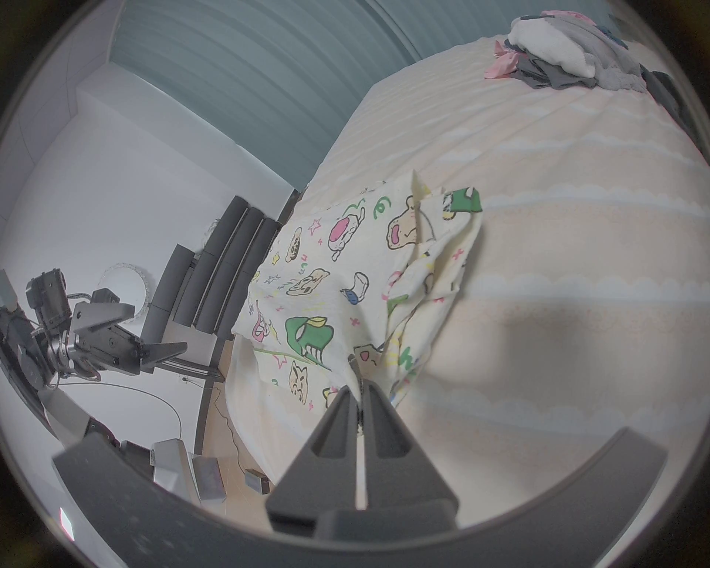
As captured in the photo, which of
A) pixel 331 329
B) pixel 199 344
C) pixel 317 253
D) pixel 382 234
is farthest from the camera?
pixel 199 344

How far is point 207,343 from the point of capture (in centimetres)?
149.9

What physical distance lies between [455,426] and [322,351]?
0.091 m

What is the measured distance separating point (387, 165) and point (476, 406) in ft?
1.000

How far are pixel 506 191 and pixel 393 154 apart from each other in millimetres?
204

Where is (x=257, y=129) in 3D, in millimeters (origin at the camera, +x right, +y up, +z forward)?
(-857, 1358, 1294)

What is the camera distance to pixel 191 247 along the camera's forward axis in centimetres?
136.2

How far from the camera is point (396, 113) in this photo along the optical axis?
0.355m

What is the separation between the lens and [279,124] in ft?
4.120

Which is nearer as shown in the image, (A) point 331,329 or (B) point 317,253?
(A) point 331,329

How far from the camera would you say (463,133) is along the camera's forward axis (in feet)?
0.603

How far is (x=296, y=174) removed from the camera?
1.788 meters

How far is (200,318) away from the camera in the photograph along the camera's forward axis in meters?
1.255

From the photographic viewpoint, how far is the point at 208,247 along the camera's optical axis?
1328mm

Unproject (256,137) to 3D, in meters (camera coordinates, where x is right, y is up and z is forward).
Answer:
(-0.891, 1.338, 1.362)

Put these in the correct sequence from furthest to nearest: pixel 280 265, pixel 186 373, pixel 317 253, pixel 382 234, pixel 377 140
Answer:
pixel 186 373, pixel 377 140, pixel 280 265, pixel 317 253, pixel 382 234

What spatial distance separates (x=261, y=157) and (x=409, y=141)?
6.427ft

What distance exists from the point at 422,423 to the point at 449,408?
0.064 feet

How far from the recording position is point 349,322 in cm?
12.2

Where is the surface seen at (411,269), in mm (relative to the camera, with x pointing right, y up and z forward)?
(34, 9, 115)

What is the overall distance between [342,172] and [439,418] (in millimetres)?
419

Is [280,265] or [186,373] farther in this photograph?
[186,373]

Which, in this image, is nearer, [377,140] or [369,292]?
[369,292]
